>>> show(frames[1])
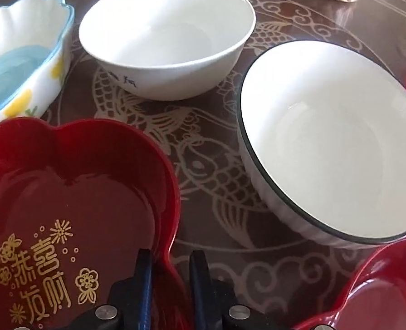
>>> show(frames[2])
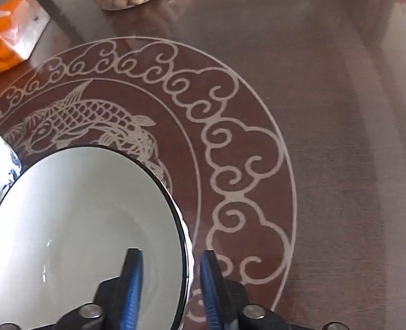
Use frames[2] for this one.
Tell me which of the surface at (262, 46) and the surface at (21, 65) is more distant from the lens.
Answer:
The surface at (21, 65).
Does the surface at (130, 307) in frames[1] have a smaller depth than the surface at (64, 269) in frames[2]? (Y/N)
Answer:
Y.
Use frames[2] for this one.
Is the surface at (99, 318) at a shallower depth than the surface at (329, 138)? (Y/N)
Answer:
Y.
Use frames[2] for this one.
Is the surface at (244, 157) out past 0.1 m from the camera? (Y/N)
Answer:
Y.
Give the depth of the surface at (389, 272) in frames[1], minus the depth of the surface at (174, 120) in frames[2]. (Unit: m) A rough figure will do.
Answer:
-0.07 m.
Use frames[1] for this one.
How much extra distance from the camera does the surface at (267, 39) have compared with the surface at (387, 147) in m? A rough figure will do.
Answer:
0.10 m.
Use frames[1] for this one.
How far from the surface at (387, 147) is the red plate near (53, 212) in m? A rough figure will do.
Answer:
0.20 m.
